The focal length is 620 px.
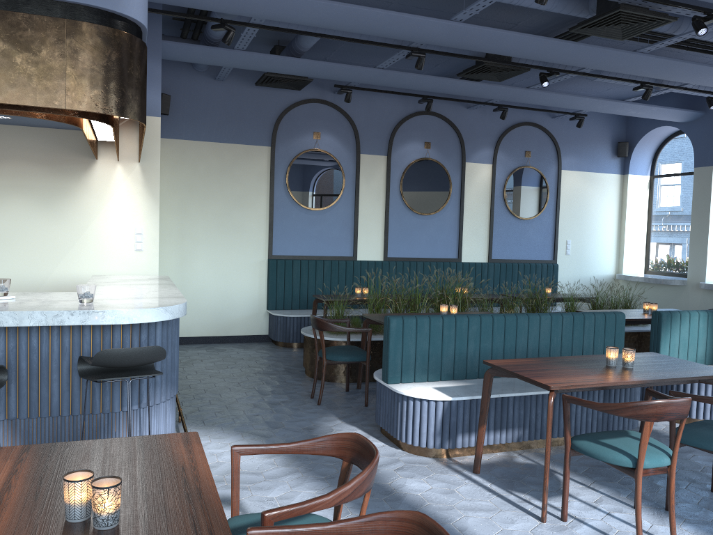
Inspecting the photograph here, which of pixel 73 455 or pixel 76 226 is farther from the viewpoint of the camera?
pixel 76 226

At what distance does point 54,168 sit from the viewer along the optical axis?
608cm

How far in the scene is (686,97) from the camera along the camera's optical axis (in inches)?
368

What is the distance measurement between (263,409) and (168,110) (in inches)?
171

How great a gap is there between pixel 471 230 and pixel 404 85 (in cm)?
284

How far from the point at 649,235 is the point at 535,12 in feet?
18.5

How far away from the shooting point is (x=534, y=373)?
12.1 ft

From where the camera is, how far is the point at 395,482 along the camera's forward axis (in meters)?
3.89

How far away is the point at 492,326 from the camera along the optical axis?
4.84m

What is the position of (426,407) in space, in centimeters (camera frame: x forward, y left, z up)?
(429, -49, -97)

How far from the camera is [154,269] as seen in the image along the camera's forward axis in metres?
6.46

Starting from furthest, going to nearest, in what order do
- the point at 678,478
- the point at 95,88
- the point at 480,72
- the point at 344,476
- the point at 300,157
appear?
the point at 300,157
the point at 480,72
the point at 678,478
the point at 95,88
the point at 344,476

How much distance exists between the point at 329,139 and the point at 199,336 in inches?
128

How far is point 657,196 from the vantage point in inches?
412

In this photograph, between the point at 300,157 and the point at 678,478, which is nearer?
the point at 678,478

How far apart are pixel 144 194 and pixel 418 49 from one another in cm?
321

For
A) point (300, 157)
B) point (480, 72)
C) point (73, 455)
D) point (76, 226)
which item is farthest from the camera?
point (300, 157)

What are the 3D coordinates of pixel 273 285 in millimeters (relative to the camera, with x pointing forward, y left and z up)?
(8468, 1132, -253)

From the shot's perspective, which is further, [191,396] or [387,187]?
[387,187]

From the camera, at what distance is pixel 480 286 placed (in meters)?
9.59

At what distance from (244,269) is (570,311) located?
4.30 meters

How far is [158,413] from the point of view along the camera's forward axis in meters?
3.83

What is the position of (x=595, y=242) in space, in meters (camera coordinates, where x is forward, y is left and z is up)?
(10.41, -4.03, 0.43)
